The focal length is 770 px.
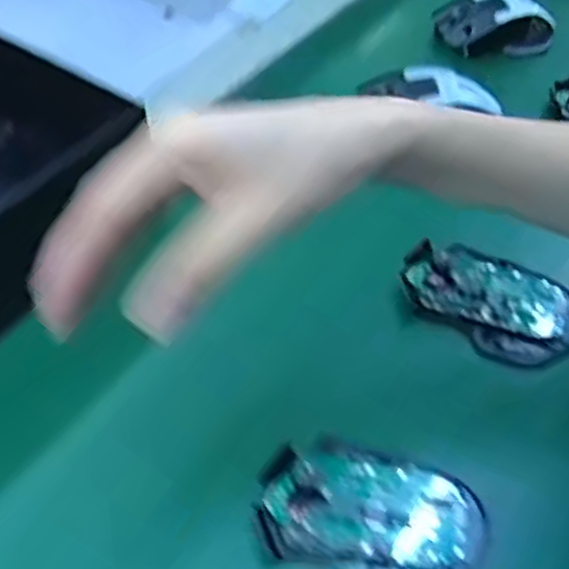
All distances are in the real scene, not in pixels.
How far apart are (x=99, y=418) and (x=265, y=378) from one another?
0.340 ft

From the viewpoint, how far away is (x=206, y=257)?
0.294 meters

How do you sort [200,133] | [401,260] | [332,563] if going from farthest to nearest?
[401,260] > [332,563] > [200,133]

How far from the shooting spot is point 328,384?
1.622 feet

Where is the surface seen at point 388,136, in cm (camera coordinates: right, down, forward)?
(4.1, -5.8, 29.3)

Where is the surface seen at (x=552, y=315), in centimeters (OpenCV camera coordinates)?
(16.8, 2.0, 47.5)

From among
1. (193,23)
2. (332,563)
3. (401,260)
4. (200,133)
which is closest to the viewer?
(200,133)

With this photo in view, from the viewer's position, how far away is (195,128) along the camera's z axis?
0.288m

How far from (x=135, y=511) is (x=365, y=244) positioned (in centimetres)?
21.4

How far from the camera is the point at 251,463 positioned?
1.647 ft

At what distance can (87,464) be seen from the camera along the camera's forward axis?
0.501 meters

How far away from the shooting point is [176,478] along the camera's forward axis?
0.503 meters

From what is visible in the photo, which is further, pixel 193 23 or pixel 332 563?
pixel 193 23

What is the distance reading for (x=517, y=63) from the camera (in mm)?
634

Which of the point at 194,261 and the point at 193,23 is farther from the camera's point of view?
the point at 193,23

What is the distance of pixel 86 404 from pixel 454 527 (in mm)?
236

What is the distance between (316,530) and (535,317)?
18.6 cm

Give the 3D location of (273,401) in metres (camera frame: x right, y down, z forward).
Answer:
(-0.006, 0.072, 0.500)

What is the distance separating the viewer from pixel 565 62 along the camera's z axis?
82.3 centimetres

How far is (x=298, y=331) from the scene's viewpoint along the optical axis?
49.3cm

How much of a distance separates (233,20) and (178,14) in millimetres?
70

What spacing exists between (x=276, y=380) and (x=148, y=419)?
0.268 feet
